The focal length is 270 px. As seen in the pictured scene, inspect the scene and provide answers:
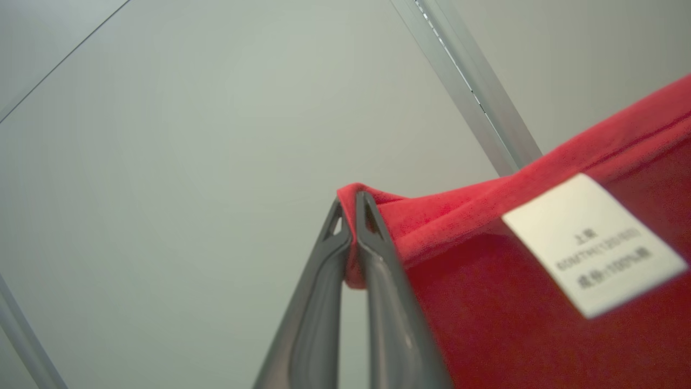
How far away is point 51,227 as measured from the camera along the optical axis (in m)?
0.509

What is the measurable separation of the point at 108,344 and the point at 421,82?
30.98 inches

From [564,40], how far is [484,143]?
20.7 cm

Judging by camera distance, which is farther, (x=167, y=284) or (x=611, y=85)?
(x=167, y=284)

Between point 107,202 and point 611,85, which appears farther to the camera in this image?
point 107,202

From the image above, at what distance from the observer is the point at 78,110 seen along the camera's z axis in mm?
489

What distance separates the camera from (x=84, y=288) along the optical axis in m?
0.509

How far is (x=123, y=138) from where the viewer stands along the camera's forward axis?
485 millimetres

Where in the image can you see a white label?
(591, 242)

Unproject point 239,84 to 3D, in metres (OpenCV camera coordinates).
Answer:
(-0.185, -0.179, 0.462)

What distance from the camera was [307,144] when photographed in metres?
0.458

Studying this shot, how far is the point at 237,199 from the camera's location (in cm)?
47.2

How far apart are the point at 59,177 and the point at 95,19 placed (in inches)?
12.38

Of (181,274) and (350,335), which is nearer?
(350,335)

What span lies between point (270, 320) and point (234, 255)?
13.3 centimetres

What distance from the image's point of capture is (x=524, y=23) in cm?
41.3

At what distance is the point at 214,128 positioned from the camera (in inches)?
18.48

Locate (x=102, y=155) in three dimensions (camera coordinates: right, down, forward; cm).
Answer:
(-46.6, -5.9, 49.1)
